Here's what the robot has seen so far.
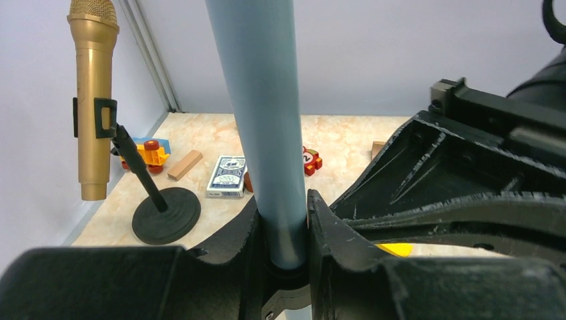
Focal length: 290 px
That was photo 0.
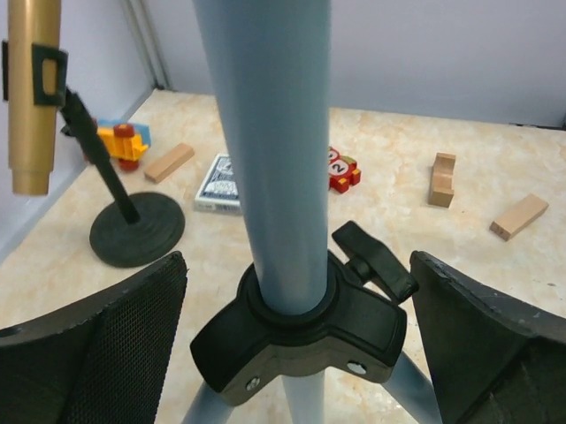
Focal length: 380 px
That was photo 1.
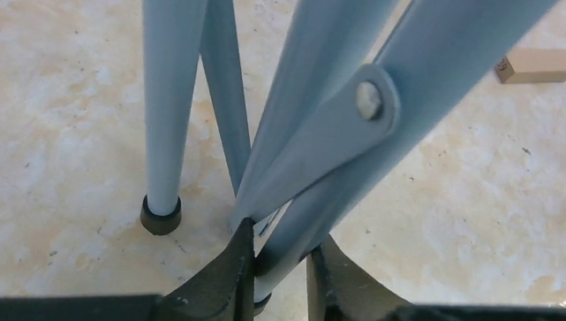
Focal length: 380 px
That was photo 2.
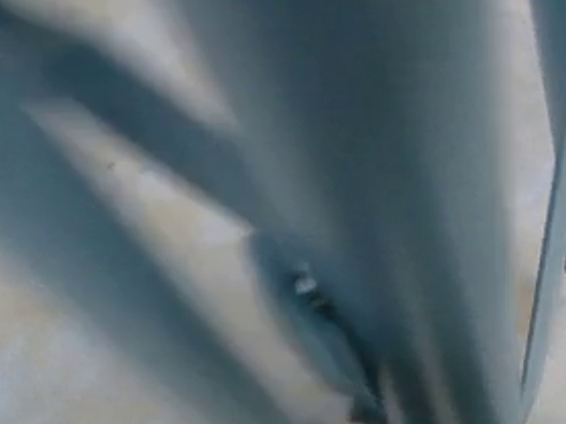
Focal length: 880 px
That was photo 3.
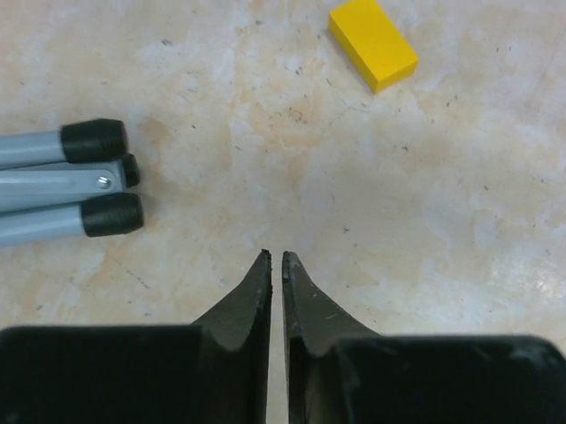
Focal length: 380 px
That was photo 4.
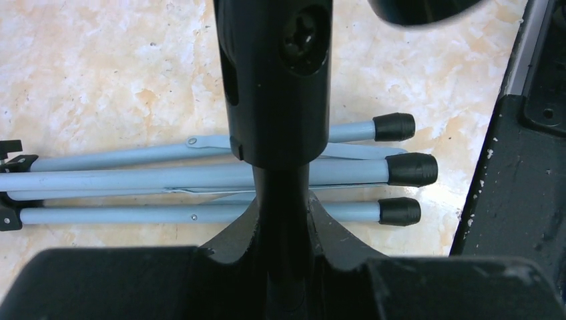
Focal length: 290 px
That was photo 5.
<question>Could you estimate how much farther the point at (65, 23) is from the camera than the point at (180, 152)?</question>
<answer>Around 8.8cm</answer>
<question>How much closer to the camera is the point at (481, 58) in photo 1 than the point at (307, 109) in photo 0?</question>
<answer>16.6cm</answer>
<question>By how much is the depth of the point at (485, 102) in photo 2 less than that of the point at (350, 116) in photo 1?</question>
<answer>30.8cm</answer>
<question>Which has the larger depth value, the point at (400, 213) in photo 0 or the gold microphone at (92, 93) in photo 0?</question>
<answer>The gold microphone at (92, 93) in photo 0</answer>
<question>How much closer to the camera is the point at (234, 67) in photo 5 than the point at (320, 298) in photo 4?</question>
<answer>2.9cm</answer>
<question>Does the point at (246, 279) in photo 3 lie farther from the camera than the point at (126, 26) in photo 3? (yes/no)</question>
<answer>No</answer>
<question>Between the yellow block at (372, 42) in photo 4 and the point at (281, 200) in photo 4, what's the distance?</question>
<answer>Around 9.5cm</answer>
